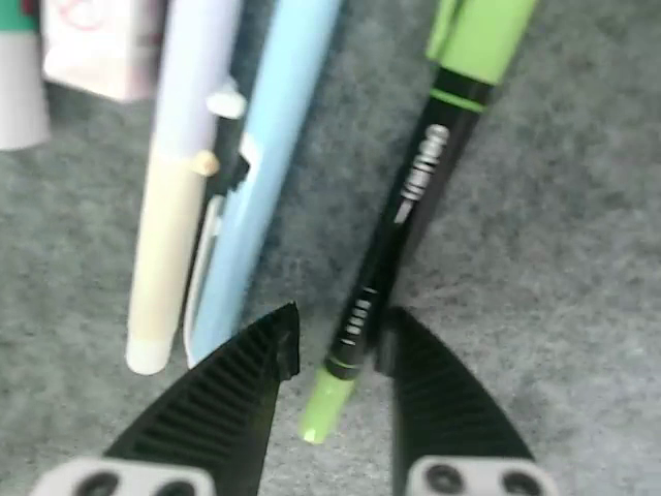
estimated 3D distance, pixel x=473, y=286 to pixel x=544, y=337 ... 1 inch.
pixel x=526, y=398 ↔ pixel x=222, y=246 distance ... 4 inches.
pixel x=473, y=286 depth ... 5 inches.
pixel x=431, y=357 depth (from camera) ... 4 inches.
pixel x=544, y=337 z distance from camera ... 5 inches.
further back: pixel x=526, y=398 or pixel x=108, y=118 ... Pixel x=526, y=398.
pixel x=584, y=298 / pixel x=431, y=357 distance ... 2 inches.
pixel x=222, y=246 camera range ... 4 inches.
